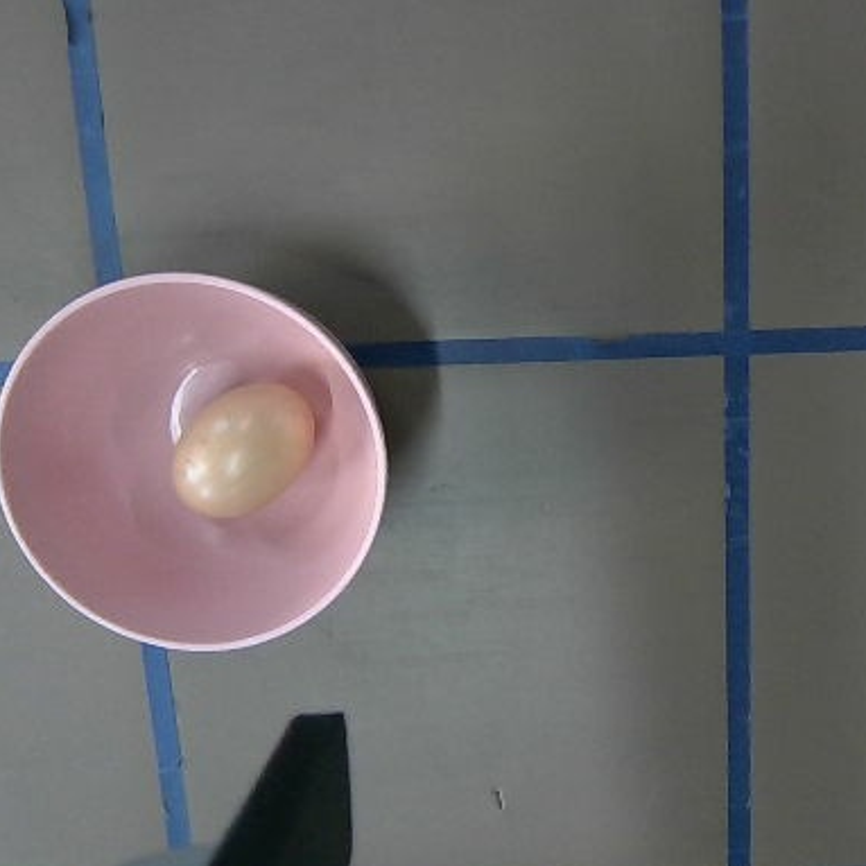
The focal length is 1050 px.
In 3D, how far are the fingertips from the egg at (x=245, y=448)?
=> The fingertips are 27.2 centimetres from the egg at (x=245, y=448).
